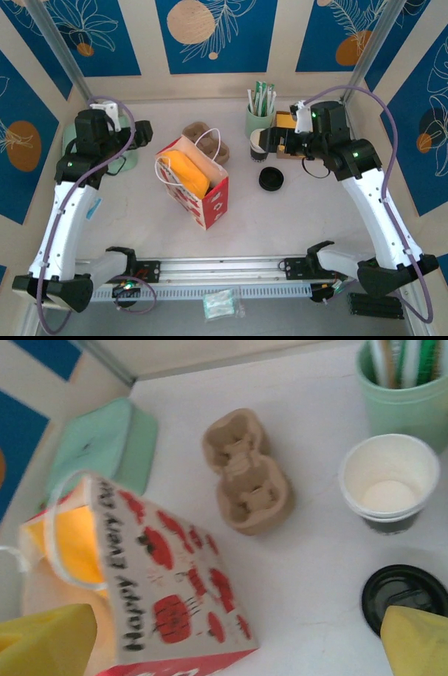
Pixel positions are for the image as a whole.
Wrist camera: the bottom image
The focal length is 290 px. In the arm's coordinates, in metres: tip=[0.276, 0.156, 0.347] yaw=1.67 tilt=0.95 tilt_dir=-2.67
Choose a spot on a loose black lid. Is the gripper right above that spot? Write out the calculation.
Loose black lid: at (406, 595)
Spot straight below the gripper: (357, 632)
Error right in the picture ≈ 0.061 m
Error up in the picture ≈ 0.038 m
Picture right, in the arm's axes = (cos(yaw), sin(yaw)) = (cos(1.67), sin(1.67)) = (-0.099, 0.995)
Picture up, in the arm's axes = (-sin(yaw), cos(yaw)) = (-0.995, -0.099)
Move = error right * picture right + error up * picture up = 0.061 * (-0.099, 0.995) + 0.038 * (-0.995, -0.099) = (-0.044, 0.057) m
New position = tip + move = (0.276, 0.156) + (-0.044, 0.057) = (0.232, 0.213) m
Length of the move = sqrt((-0.044)^2 + 0.057^2) = 0.072 m
Lined up (within 0.02 m)? 0.072 >= 0.02, so no
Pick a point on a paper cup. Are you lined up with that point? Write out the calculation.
Paper cup: at (389, 490)
Spot straight below the gripper: (357, 632)
Error right in the picture ≈ 0.067 m
Error up in the picture ≈ 0.165 m
Picture right, in the arm's axes = (cos(yaw), sin(yaw)) = (cos(1.67), sin(1.67)) = (-0.099, 0.995)
Picture up, in the arm's axes = (-sin(yaw), cos(yaw)) = (-0.995, -0.099)
Move = error right * picture right + error up * picture up = 0.067 * (-0.099, 0.995) + 0.165 * (-0.995, -0.099) = (-0.171, 0.050) m
New position = tip + move = (0.276, 0.156) + (-0.171, 0.050) = (0.105, 0.206) m
Length of the move = sqrt((-0.171)^2 + 0.050^2) = 0.178 m
Lined up (within 0.02 m)? 0.178 >= 0.02, so no
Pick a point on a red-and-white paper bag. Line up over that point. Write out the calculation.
Red-and-white paper bag: at (170, 590)
Spot straight below the gripper: (357, 632)
Error right in the picture ≈ -0.159 m
Error up in the picture ≈ 0.039 m
Picture right, in the arm's axes = (cos(yaw), sin(yaw)) = (cos(1.67), sin(1.67)) = (-0.099, 0.995)
Picture up, in the arm's axes = (-sin(yaw), cos(yaw)) = (-0.995, -0.099)
Move = error right * picture right + error up * picture up = -0.159 * (-0.099, 0.995) + 0.039 * (-0.995, -0.099) = (-0.023, -0.162) m
New position = tip + move = (0.276, 0.156) + (-0.023, -0.162) = (0.253, -0.006) m
Length of the move = sqrt((-0.023)^2 + (-0.162)^2) = 0.164 m
Lined up to begin with (within 0.02 m)? 0.164 >= 0.02, so no
